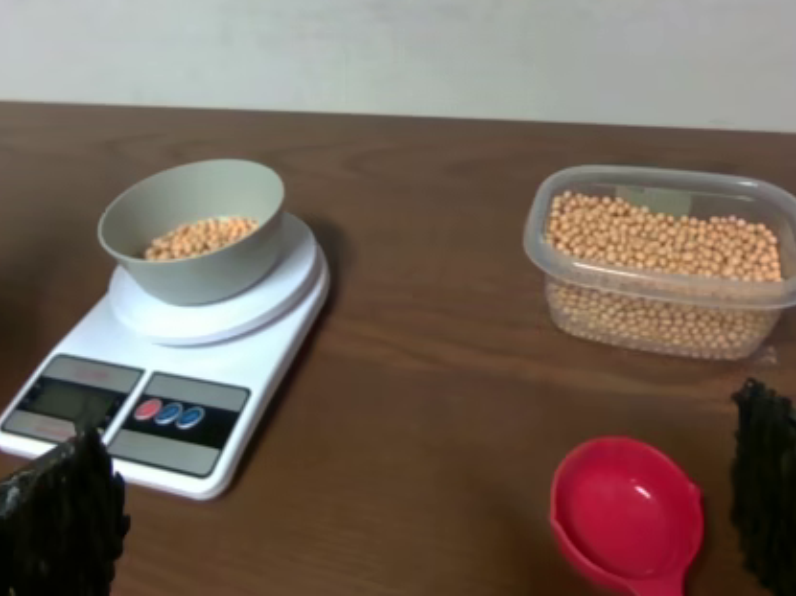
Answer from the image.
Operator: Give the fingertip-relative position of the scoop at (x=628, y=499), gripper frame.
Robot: Move the gripper 104 mm to the right, 160 mm down and 147 mm forward.
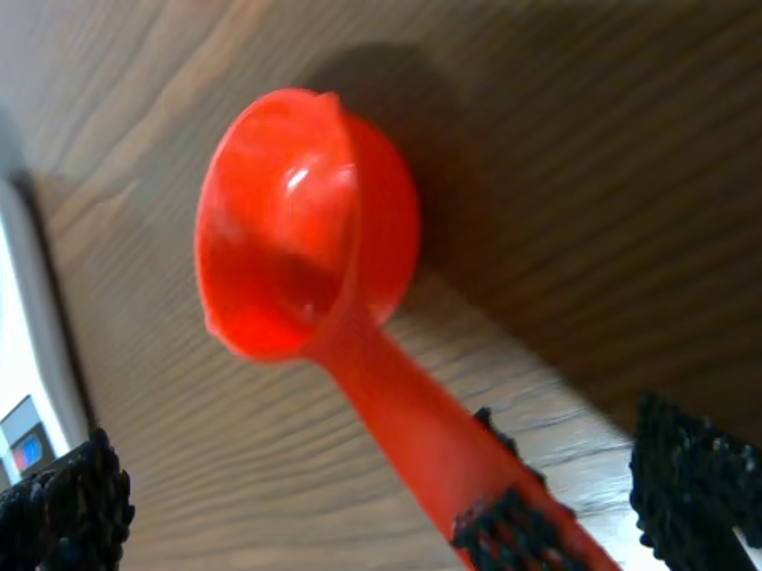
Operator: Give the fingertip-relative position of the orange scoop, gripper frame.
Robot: Move the gripper 14 mm to the left, 29 mm up and 60 mm forward.
